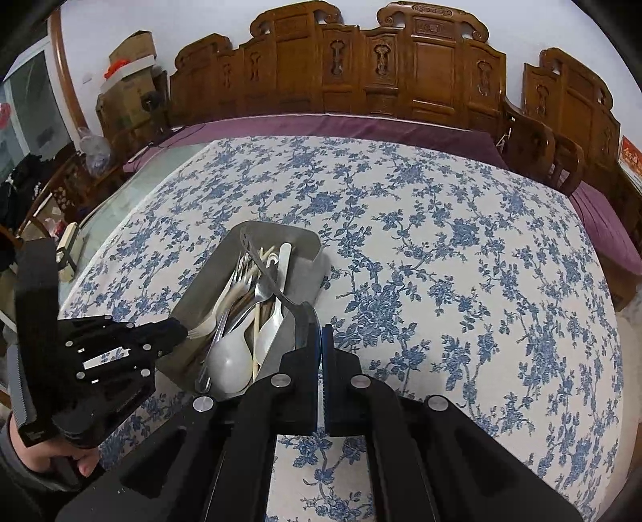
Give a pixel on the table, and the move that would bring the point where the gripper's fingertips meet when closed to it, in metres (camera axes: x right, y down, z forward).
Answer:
(462, 241), offset (0.206, -0.079, 0.186)

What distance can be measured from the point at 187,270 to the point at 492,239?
468 mm

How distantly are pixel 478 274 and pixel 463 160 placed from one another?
1.143 feet

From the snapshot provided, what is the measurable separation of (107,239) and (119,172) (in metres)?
1.359

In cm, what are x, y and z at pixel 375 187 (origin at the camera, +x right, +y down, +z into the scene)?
(9.8, -14.7, 41.1)

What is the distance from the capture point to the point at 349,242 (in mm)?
334

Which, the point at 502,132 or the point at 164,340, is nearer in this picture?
the point at 164,340

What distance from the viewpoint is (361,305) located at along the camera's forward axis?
27.3 cm

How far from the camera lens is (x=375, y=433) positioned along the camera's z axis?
0.184 feet

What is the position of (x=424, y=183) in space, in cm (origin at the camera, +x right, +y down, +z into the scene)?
(19.4, -16.1, 40.9)

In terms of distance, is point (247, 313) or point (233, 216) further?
point (233, 216)

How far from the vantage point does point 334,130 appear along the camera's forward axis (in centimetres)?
87.7

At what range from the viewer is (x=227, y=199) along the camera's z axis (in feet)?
1.439

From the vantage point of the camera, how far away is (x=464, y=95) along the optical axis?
0.758 metres

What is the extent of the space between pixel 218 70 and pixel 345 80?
2.748 feet

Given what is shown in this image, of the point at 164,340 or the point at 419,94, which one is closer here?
the point at 164,340

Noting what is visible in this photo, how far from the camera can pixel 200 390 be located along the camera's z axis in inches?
8.59

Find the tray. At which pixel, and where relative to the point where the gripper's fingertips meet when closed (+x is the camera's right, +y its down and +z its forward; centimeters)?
(309, 245), offset (-1.3, -6.6, 15.9)

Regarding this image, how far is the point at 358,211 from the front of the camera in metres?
0.373
